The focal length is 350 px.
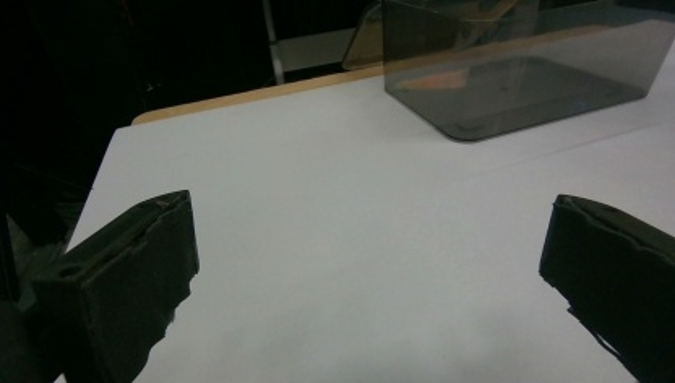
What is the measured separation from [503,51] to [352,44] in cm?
24.2

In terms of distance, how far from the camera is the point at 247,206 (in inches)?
10.35

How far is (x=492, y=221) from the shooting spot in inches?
8.96

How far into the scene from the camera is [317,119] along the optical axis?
0.375 meters

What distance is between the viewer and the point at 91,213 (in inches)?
10.78

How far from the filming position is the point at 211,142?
35.3cm

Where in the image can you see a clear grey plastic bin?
(518, 88)

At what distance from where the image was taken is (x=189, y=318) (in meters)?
0.188

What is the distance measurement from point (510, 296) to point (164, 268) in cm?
17.0

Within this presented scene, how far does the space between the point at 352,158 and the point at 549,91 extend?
6.99 inches

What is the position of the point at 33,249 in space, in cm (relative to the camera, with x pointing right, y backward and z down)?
(-108.6, -124.1, 20.6)

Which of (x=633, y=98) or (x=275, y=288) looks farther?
(x=633, y=98)

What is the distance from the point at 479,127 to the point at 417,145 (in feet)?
0.175

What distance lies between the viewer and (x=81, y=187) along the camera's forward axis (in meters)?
1.303

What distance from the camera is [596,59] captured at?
0.299 m

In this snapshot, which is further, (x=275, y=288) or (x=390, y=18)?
(x=390, y=18)

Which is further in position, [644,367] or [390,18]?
[390,18]

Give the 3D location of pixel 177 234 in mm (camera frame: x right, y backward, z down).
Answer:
(-36, -80, 10)
